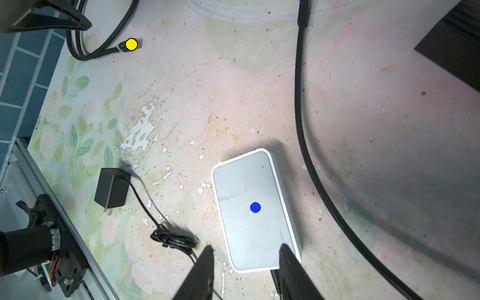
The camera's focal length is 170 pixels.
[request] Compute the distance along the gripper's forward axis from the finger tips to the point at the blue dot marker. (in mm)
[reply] 63
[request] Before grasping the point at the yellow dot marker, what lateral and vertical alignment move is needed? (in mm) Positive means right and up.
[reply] -181, 116
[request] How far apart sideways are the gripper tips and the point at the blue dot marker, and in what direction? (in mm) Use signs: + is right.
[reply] 13
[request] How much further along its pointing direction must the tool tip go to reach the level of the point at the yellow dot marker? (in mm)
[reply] 265
